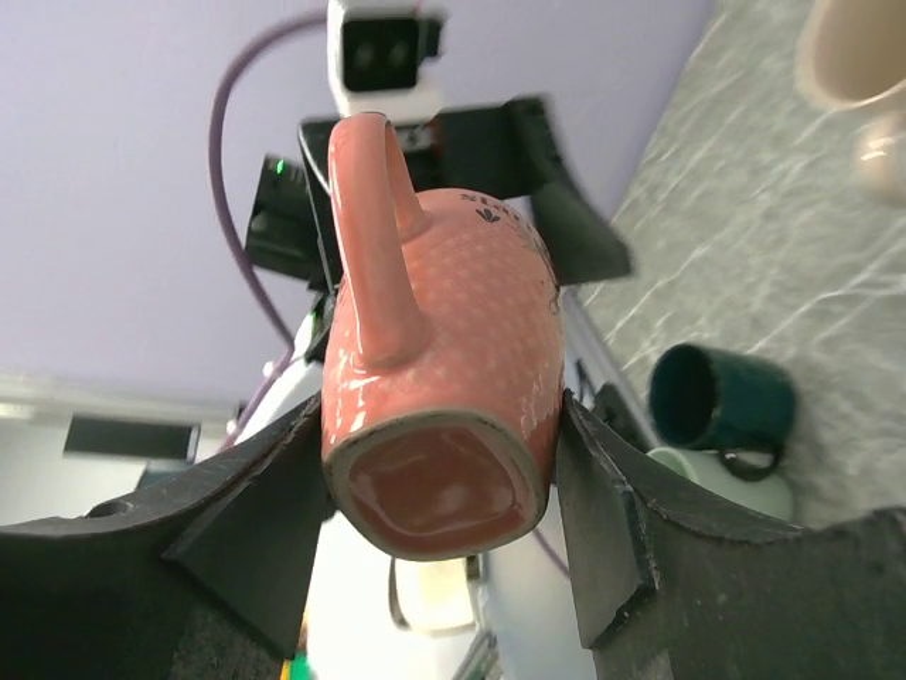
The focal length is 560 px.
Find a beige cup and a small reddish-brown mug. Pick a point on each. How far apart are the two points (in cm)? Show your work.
Beige cup: pixel (851, 64), depth ≈ 31.9 cm
Small reddish-brown mug: pixel (442, 403), depth ≈ 10.7 cm
Gap in the image plane ≈ 28.6 cm
Depth gap = 31.9 - 10.7 = 21.2 cm
Straight-line distance = √(gap in the image plane² + depth gap²) = √(28.6² + 21.2²) = 35.6 cm
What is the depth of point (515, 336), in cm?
12.4
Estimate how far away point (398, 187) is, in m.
0.132
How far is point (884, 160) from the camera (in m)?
0.285
